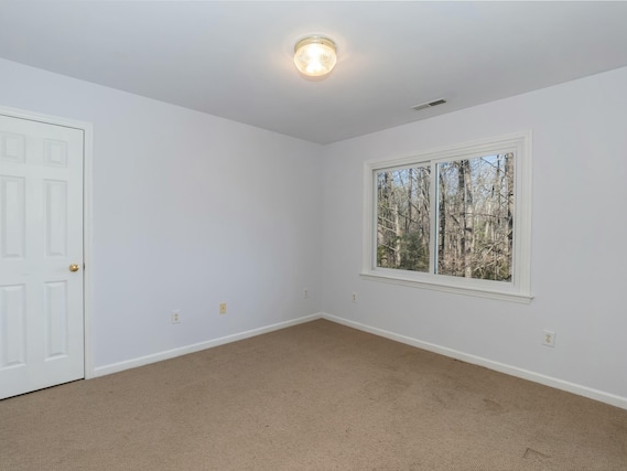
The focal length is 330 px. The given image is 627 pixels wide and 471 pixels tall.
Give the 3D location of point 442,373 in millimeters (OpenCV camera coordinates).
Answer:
(1142, 1223, 2987)

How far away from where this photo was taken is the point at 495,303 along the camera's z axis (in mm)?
3091

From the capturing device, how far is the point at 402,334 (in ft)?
12.4

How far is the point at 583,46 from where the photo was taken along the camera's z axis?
7.12 ft

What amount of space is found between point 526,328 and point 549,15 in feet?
7.61

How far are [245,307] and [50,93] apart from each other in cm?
265

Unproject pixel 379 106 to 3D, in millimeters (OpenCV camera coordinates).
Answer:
(627, -1228, 3196)

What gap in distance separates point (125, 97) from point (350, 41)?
6.79ft

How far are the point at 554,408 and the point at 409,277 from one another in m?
1.72

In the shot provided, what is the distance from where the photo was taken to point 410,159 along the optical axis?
12.2 feet

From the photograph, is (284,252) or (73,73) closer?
(73,73)

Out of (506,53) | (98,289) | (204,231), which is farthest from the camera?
(204,231)

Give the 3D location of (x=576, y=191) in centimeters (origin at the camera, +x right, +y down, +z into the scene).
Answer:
(205, -34, 264)

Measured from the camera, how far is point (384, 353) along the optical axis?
344 cm

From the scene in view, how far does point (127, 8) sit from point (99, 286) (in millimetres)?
2116

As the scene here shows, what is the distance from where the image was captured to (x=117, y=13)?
6.07 ft

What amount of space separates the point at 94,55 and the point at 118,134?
0.72 meters

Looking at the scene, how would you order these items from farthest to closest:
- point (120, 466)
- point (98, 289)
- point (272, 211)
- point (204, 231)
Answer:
point (272, 211) → point (204, 231) → point (98, 289) → point (120, 466)

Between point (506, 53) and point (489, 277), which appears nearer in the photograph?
point (506, 53)

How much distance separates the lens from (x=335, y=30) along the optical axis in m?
1.99

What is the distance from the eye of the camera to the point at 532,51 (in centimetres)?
222

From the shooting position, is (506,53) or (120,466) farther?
(506,53)

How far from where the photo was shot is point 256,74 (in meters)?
2.56
